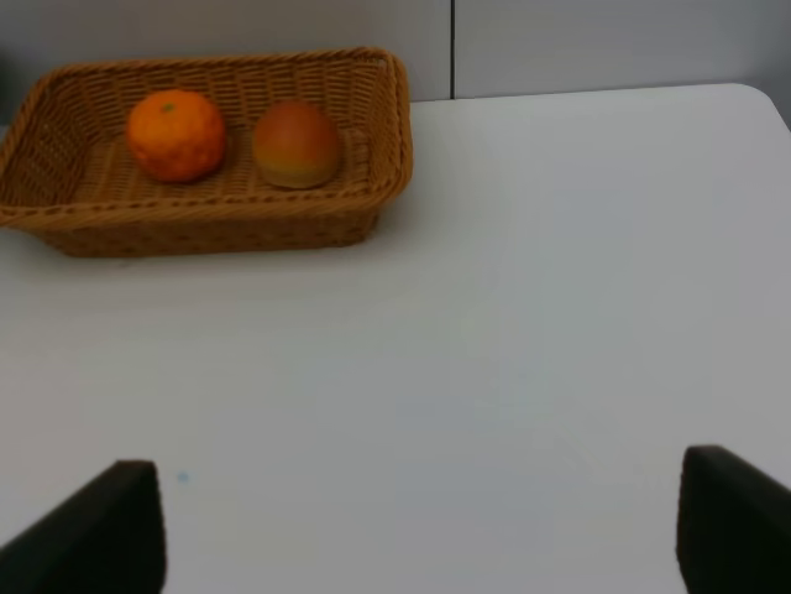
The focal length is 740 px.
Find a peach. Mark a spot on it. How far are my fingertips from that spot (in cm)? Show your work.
Where the fingertips would meet: pixel (423, 493), depth ≈ 12.0 cm
Peach: pixel (298, 145), depth ≈ 54.4 cm
Ahead = object depth - fingertip depth = 54.4 - 12.0 = 42.4 cm
Right of the fingertips ≈ -7.4 cm
Down from the fingertips ≈ -14.5 cm
Total distance = √(ahead² + right² + down²) = √(42.4² + (-7.4)² + (-14.5)²) = 45.4 cm
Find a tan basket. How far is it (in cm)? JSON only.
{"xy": [398, 124], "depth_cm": 54.1}
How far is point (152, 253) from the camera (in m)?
0.55
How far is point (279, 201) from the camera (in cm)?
48.9
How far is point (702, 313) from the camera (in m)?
0.49
